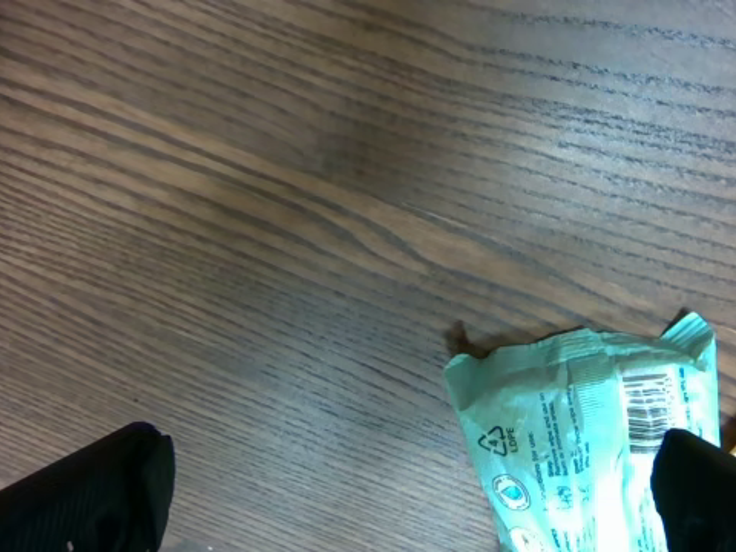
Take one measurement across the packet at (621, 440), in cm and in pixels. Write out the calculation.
Real size ≈ 7.4 cm
Opposite edges: (474, 462), (717, 426)
Apparent size = √((717 − 474)² + (462 − 426)²) = 246 px
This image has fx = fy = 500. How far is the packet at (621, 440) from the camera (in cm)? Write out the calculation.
Depth = focal length × real size ÷ apparent size = 500 × 7.4 ÷ 246 = 15.0 cm
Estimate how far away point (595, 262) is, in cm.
15.7
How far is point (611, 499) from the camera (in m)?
0.152
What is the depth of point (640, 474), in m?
0.151
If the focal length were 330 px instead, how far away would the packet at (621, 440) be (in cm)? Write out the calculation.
Depth = focal length × real size ÷ apparent size = 330 × 7.4 ÷ 246 = 9.9 cm
